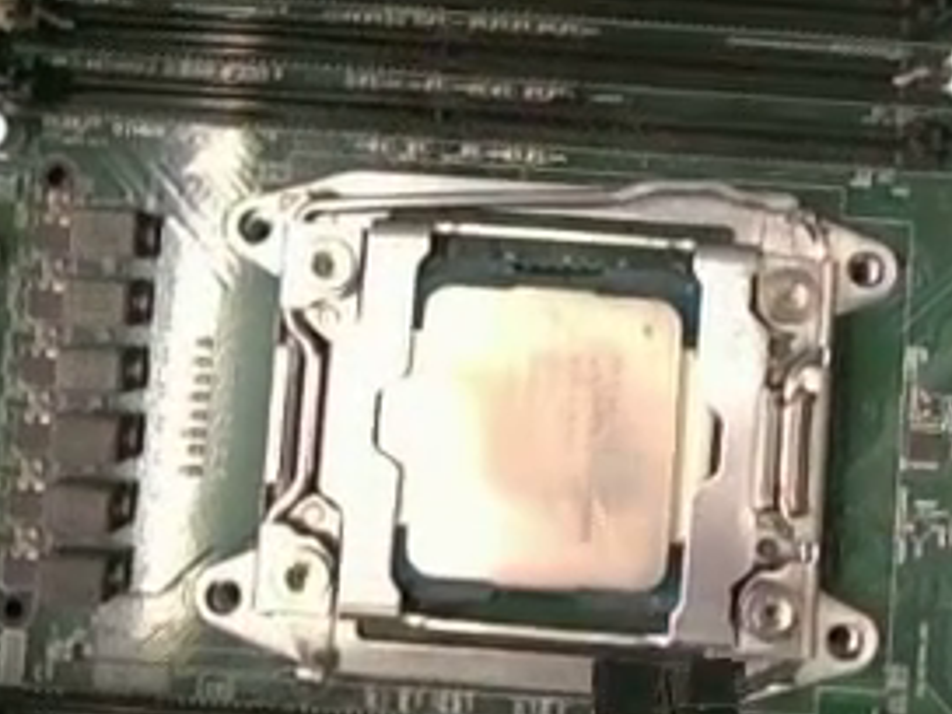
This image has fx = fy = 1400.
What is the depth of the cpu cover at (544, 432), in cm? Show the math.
Real span ~ 8.2 cm
Edge pixels: (273, 418), (825, 448)
Apparent span = sqrt((825 - 273)**2 + (448 - 418)**2) = 553 px
Distance = focal length * real span / apparent span = 1400 * 8.2 / 553 = 20.8 cm
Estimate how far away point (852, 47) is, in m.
0.215
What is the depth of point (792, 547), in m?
0.205
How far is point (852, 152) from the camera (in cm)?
21.2
